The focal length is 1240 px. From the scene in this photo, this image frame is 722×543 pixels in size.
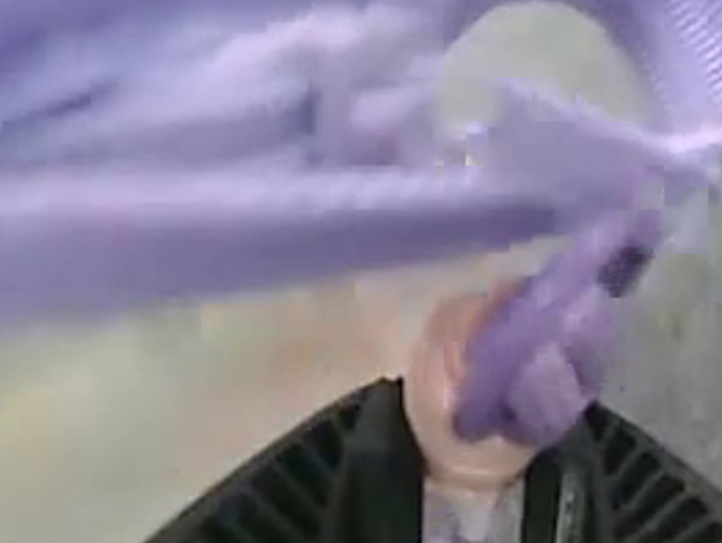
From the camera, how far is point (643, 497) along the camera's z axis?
4.35 inches

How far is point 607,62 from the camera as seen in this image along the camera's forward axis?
1.087 ft

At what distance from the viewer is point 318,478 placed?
0.392 feet

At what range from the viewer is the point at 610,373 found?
0.317m

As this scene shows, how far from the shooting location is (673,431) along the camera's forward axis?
0.316 meters

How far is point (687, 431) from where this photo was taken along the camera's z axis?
317 mm

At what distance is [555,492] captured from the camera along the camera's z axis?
119mm

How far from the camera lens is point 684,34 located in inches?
5.85
